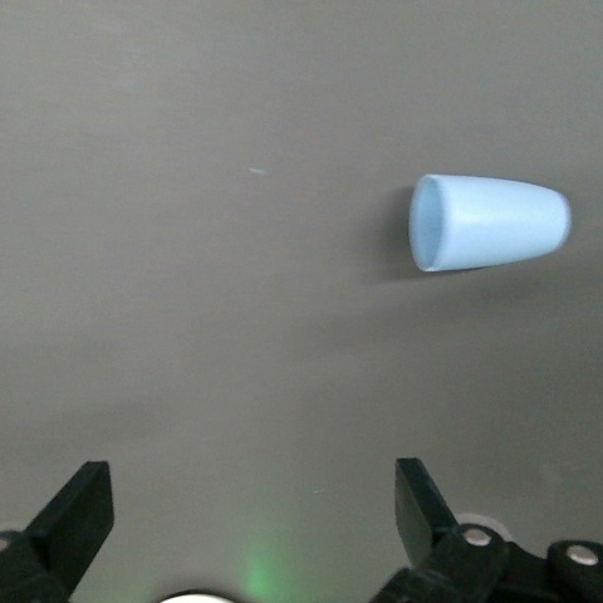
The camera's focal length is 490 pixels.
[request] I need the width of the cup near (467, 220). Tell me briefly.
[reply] The width of the cup near (467, 220) is 6.6cm.
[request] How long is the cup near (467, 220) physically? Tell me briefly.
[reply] Based on the photo, the length of the cup near (467, 220) is estimated at 12.1cm.
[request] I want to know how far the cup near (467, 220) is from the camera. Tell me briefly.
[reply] The distance between the lens and the cup near (467, 220) is 35.6cm.
